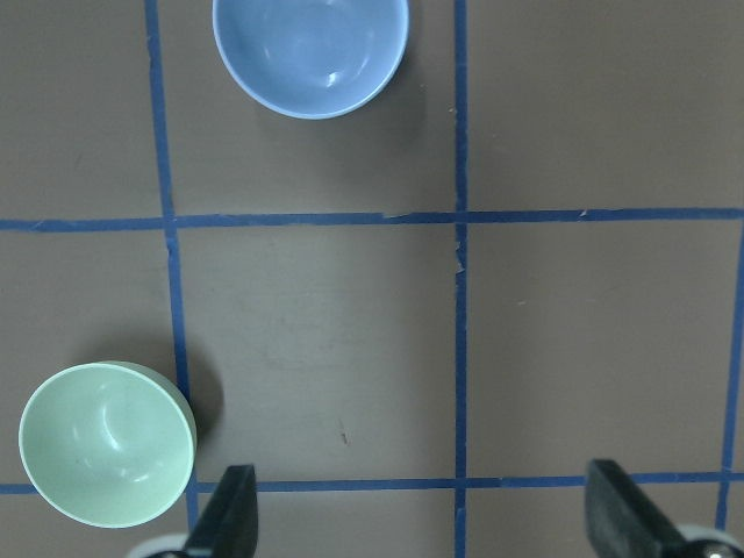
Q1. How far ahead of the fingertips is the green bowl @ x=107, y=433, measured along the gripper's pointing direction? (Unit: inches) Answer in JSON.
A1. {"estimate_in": 11.5}

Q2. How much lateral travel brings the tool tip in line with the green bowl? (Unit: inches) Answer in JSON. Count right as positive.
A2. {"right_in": -9.7}

